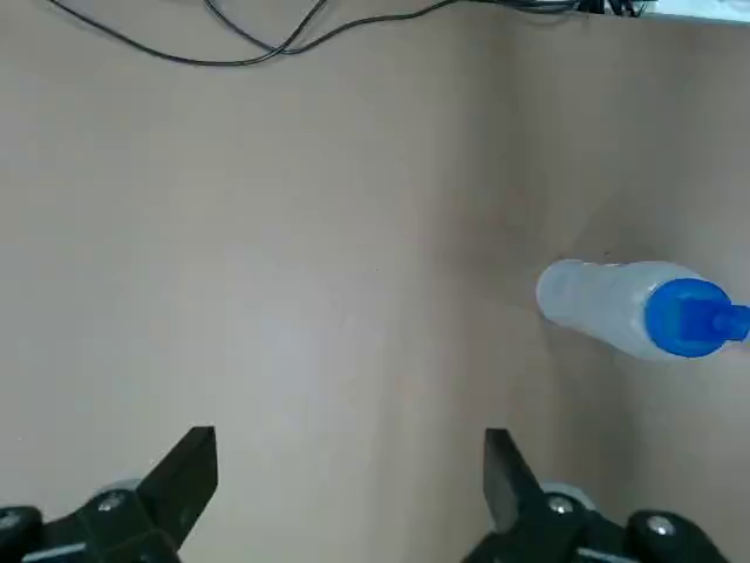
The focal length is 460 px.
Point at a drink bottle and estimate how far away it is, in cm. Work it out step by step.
Pixel: (626, 310)
Edges: (641, 358), (644, 261)
Apparent size = sqrt((644 - 641)^2 + (358 - 261)^2) = 97 px
Actual size: about 8.6 cm
Depth = focal length * actual size / apparent size = 460 * 8.6 / 97 = 40.8 cm
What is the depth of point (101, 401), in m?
0.607
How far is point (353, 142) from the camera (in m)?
0.585
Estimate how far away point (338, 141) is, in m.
0.585
